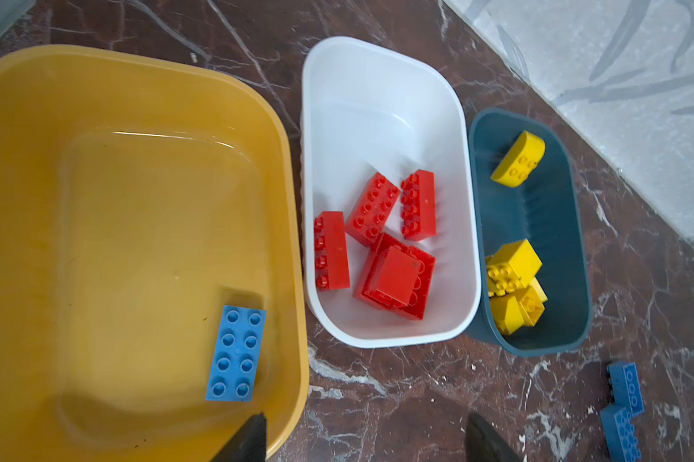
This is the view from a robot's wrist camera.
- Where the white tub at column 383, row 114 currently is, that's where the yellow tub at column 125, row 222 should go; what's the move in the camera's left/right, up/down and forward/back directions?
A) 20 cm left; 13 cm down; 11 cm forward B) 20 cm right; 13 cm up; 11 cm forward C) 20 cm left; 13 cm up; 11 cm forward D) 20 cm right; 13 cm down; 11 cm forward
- B
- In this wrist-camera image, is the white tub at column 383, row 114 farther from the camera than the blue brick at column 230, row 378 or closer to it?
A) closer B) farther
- B
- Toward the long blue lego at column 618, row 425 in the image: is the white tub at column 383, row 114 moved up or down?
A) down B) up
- A
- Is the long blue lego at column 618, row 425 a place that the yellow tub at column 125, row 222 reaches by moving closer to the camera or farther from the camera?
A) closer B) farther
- B
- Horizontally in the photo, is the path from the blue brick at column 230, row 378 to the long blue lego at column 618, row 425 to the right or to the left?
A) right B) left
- A
